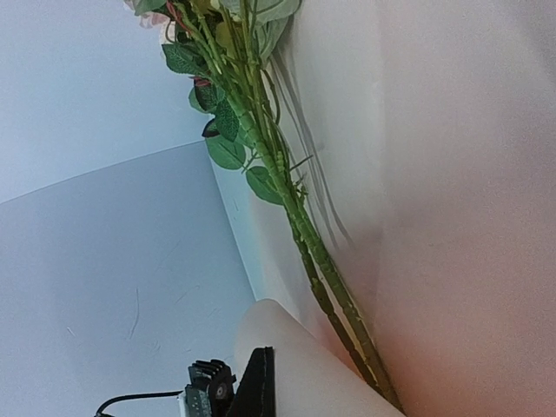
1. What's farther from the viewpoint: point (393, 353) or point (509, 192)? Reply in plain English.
Looks like point (393, 353).
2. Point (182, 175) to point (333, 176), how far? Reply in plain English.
They're about 61.5 cm apart.
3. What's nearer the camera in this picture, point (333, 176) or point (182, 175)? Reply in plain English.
Point (333, 176) is closer.
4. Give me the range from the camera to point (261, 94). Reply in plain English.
Maybe 17.5 cm.
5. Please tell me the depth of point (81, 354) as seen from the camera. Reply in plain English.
Roughly 54.2 cm from the viewpoint.
